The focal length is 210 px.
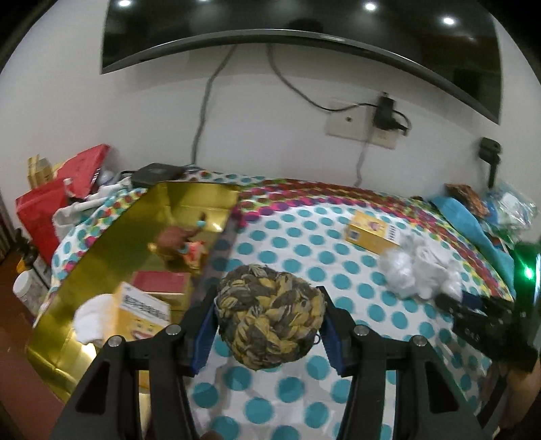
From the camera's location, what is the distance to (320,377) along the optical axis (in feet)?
0.488

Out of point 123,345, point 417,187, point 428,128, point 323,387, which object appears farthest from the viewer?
point 417,187

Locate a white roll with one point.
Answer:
(90,318)

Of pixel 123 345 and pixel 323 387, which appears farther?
pixel 323 387

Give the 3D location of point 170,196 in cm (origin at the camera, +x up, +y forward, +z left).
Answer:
(6.5, 33.3, 16.8)

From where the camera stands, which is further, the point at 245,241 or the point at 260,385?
the point at 245,241

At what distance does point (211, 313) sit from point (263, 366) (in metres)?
0.036

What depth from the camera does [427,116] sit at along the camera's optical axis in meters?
0.329

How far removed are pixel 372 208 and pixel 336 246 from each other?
0.550 ft

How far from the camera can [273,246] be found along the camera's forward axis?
289 millimetres

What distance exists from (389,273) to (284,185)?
0.951 feet

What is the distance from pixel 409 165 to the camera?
1.365 feet

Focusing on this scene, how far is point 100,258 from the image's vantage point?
0.197 m

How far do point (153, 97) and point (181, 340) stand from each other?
1.773ft

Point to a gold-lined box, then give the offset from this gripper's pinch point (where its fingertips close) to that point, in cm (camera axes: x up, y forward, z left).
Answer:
[101,257], offset (0.5, 6.8, 20.8)

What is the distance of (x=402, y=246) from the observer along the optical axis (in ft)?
0.824

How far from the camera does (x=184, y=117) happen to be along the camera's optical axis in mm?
410

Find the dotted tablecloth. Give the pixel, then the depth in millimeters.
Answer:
(304, 399), 132 millimeters

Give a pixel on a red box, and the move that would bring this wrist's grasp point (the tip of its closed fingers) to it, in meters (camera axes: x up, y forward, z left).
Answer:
(162, 282), offset (-0.013, 0.051, 0.102)

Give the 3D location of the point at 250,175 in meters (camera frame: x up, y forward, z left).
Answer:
(0.139, 0.482, 0.039)

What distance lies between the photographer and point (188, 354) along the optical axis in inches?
2.63
